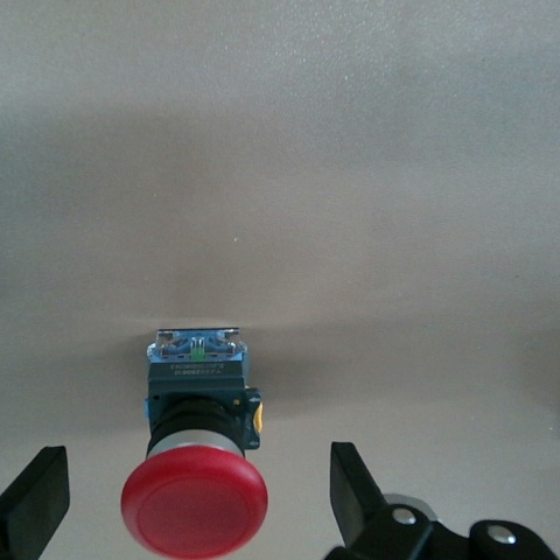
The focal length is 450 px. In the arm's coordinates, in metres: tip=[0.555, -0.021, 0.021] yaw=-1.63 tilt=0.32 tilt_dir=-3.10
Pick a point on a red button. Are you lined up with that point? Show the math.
Red button: at (194, 508)
Spot straight below the gripper: (201, 455)
Error right in the image: about -0.001 m
Error up in the image: about 0.016 m (measured parallel to the ground, though from here the point appears below the landing spot)
Image right, in the arm's axes = (cos(yaw), sin(yaw)) = (cos(-1.63), sin(-1.63)) = (-0.059, -0.998)
Image up, in the arm's axes = (-sin(yaw), cos(yaw)) = (0.998, -0.059)
Move = error right * image right + error up * image up = -0.001 * (-0.059, -0.998) + 0.016 * (0.998, -0.059) = (0.016, 0.000) m
New position = tip + move = (0.555, -0.021) + (0.016, 0.000) = (0.571, -0.021) m
Distance to move = sqrt(0.016^2 + 0.000^2) = 0.016 m
Lined up (within 0.02 m)? 0.016 < 0.02, so yes
